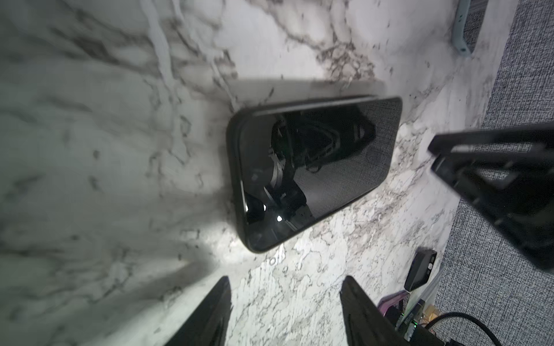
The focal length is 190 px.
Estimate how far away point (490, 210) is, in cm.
11.8
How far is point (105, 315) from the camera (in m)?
0.077
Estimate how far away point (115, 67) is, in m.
0.064
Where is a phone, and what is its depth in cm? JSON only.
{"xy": [310, 153], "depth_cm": 11.0}
